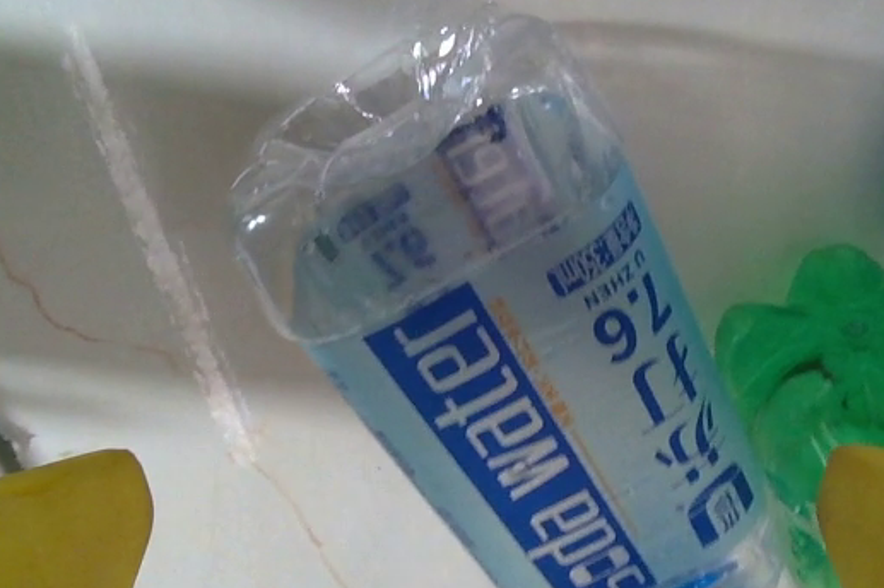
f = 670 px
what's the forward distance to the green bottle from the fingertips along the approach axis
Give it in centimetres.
3.7
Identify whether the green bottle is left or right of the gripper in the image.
right
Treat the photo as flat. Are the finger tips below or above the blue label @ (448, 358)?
below
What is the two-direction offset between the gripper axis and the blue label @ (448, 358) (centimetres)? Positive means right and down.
(-0.5, -1.8)
